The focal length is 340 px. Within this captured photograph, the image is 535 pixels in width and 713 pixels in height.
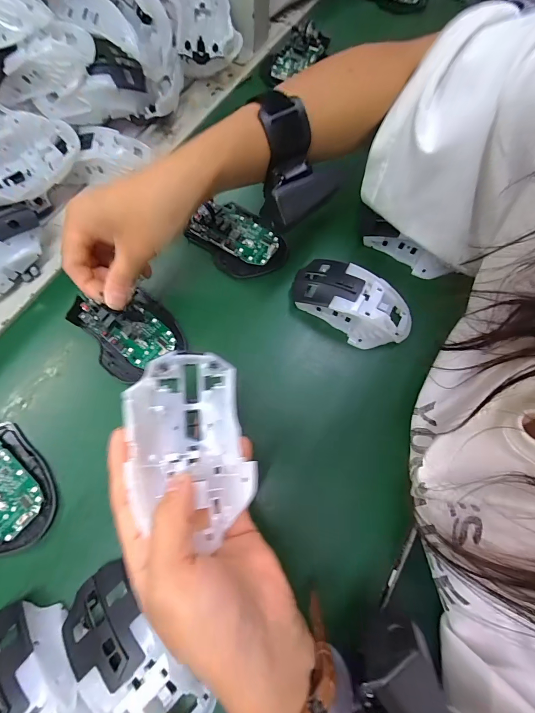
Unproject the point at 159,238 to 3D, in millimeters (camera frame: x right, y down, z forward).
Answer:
(-79, -86, 247)

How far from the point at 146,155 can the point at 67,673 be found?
1.520ft

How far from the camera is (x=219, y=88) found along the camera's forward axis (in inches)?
17.44

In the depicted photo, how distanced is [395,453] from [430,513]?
0.248 feet

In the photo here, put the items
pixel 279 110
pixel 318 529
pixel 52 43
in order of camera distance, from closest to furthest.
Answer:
pixel 279 110 < pixel 318 529 < pixel 52 43

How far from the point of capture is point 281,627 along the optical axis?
0.161 m

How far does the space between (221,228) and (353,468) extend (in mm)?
269

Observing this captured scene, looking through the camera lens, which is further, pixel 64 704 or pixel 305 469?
pixel 305 469

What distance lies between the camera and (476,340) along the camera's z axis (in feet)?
0.711

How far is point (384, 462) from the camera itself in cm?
30.9

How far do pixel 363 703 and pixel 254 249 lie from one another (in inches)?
13.25

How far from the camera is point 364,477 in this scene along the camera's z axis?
0.305 metres

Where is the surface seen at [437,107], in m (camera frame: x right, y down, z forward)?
(0.119, -0.175, 0.236)

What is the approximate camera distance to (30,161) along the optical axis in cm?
34.7

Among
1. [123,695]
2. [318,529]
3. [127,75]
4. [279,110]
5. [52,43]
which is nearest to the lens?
[123,695]

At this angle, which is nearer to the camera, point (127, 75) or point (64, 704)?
point (64, 704)

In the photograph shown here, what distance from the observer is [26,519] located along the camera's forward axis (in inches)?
9.94

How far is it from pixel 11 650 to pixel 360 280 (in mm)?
366

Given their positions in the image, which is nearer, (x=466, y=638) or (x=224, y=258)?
(x=466, y=638)

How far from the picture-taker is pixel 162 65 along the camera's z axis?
0.389 meters

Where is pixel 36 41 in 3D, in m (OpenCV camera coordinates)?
(-0.212, -0.288, 0.307)

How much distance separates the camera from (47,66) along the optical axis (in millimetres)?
313

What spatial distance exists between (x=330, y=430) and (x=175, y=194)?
9.50 inches
